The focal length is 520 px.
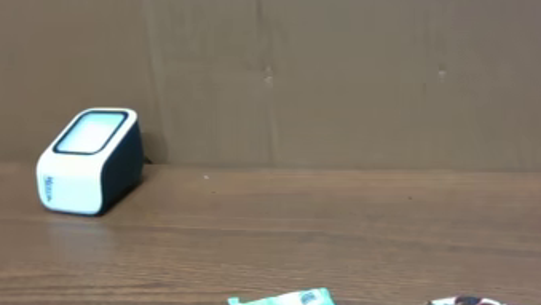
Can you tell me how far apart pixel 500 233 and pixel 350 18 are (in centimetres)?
27.0

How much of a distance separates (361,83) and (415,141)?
9.3 centimetres

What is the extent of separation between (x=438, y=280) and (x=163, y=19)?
16.84 inches

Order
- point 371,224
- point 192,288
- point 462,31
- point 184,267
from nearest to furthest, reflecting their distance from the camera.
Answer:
point 192,288, point 184,267, point 371,224, point 462,31

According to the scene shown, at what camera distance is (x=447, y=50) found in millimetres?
568

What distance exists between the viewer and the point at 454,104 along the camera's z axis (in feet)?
1.93

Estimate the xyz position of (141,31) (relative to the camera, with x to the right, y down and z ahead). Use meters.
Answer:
(-0.160, -0.149, 0.643)

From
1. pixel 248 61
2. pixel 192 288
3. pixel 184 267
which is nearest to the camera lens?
pixel 192 288

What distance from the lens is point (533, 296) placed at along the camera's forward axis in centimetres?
39.5

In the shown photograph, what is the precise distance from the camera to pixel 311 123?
2.080 feet

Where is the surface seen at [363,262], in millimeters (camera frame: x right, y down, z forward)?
(80, 97, 452)

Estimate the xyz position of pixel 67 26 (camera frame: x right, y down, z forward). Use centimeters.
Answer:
(-26.3, -16.3, 66.9)

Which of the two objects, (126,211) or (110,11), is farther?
(110,11)

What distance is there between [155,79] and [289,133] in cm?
18.5

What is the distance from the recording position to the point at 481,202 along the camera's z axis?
54.2 cm

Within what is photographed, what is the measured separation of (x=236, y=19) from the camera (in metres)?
0.61

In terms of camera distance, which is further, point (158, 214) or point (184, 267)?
point (158, 214)

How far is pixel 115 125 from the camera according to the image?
607 mm

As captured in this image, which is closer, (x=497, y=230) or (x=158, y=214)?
(x=497, y=230)

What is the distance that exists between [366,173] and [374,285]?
22.6cm

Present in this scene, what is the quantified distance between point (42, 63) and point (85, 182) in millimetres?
241

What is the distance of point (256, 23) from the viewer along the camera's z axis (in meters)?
0.60

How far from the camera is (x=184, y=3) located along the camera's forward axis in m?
0.61
